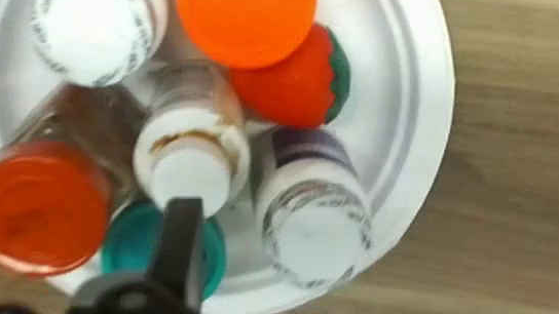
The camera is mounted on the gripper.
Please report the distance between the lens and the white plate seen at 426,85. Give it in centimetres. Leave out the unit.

32.4

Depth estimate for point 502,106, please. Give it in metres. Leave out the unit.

0.350

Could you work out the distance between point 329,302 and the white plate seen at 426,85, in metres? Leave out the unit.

0.126

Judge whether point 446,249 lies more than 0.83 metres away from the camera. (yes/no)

No

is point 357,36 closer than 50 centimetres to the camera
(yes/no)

Yes

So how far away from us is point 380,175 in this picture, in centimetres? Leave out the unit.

34.7

